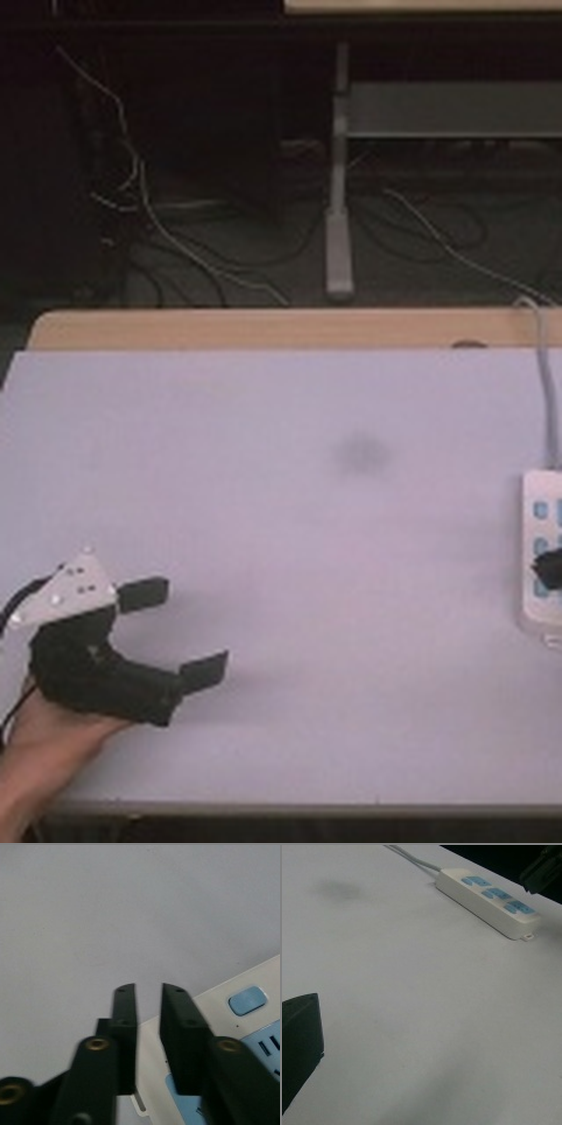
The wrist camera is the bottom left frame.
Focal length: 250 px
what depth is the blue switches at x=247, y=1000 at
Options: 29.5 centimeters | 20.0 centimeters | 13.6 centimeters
13.6 centimeters

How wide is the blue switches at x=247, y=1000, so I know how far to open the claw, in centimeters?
1.2 centimeters.

